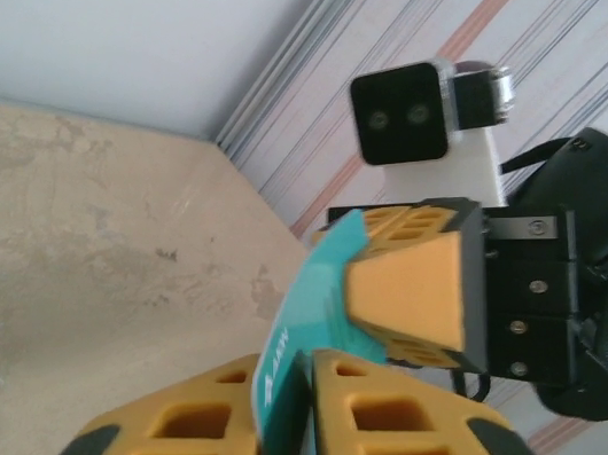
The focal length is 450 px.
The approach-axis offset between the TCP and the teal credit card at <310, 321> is 0.9cm.
